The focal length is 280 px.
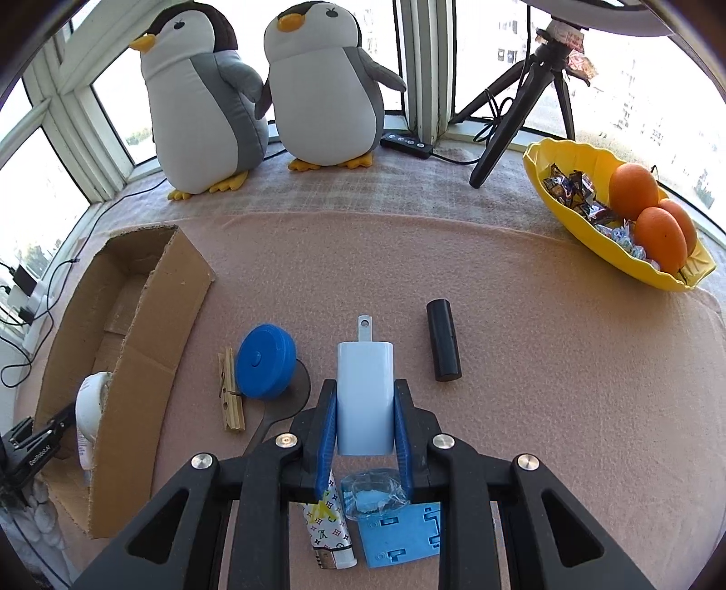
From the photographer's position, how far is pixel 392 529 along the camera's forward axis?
0.12m

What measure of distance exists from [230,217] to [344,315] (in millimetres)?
191

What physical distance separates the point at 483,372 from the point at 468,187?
19.7 centimetres

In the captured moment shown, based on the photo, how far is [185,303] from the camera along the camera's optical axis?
19.4 cm

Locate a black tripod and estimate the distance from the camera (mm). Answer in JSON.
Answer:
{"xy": [517, 113], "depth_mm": 187}

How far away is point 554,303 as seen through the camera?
0.601 feet

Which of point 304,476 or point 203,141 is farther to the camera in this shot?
point 203,141

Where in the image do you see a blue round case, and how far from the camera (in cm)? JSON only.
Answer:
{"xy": [265, 361], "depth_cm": 16.3}

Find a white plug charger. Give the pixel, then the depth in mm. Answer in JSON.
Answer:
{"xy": [364, 400], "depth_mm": 104}

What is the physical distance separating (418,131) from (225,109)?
0.24 meters

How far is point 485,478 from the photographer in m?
0.06

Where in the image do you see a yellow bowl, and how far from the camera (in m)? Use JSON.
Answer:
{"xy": [567, 218], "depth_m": 0.173}

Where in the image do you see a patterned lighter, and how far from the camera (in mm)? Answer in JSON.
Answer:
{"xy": [327, 530], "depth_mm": 122}

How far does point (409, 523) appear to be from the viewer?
12.3cm

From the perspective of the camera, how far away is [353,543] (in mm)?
123

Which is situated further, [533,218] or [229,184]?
[229,184]

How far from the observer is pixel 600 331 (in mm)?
166

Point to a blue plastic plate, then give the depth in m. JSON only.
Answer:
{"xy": [401, 533], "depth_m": 0.120}

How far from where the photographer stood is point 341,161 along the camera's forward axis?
0.29 m

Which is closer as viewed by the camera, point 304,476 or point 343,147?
point 304,476

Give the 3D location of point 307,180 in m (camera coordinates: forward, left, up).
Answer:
(0.292, 0.066, 0.155)

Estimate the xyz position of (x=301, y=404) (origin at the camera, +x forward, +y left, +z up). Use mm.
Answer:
(163, 39, -54)

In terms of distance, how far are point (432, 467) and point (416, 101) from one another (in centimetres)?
36.9
